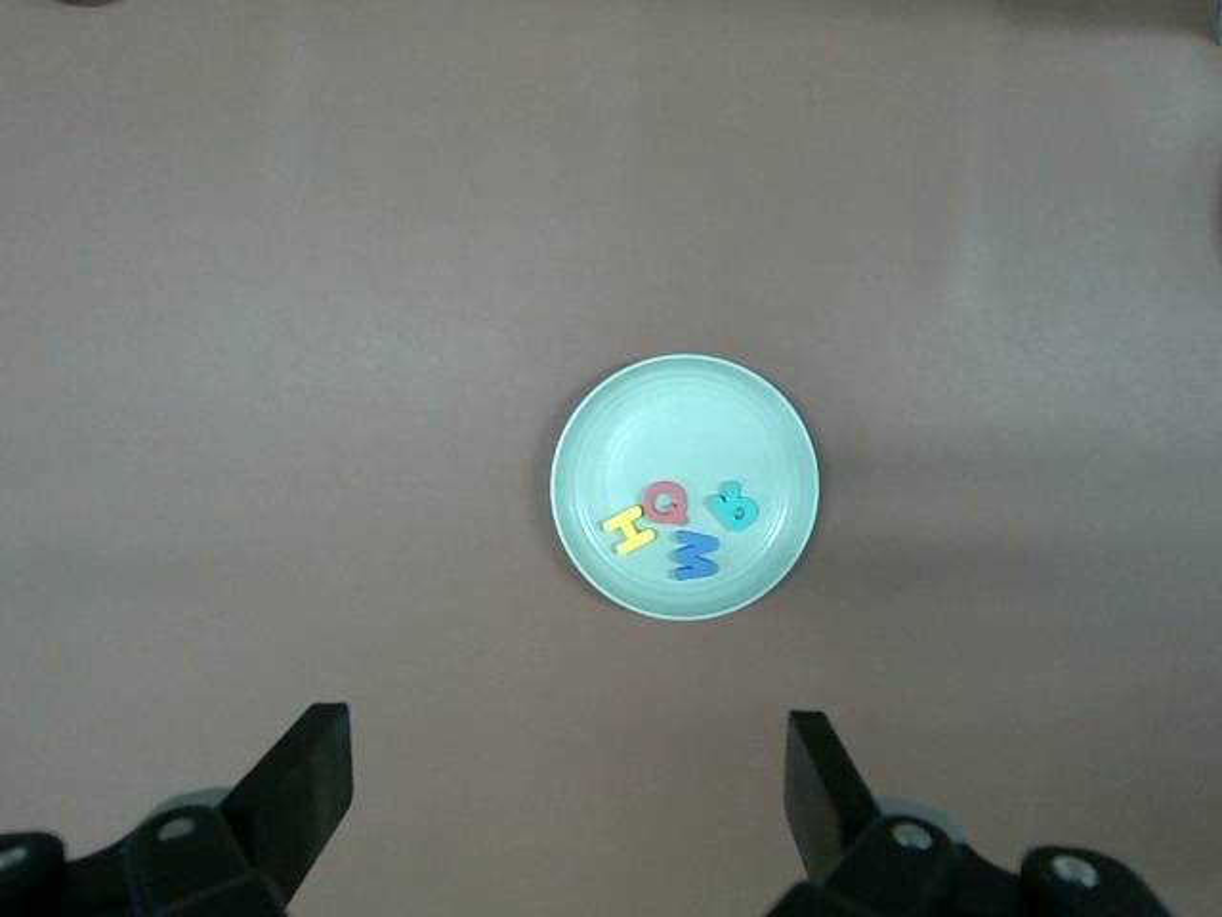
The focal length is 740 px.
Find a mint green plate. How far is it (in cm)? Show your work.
Pixel: (694, 421)
Opposite edges: (550, 487), (818, 487)
Apparent size = 818 − 550 = 268 px
Physical size ≈ 19.9 cm
Depth = focal length × physical size ÷ apparent size = 740 × 19.9 ÷ 268 = 54.9 cm
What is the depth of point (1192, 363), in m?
0.569
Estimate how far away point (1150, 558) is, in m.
0.581
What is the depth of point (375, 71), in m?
0.554
